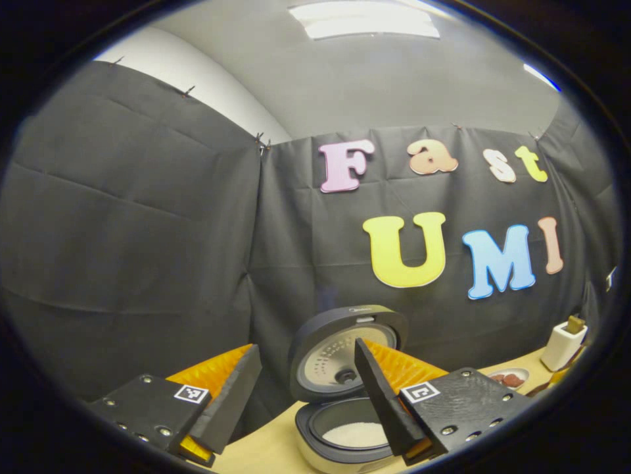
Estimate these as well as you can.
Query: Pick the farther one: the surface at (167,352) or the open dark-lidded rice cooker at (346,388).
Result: The surface at (167,352)
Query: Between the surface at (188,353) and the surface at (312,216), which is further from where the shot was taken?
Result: The surface at (312,216)
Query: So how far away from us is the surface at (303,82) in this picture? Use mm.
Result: 2130 millimeters
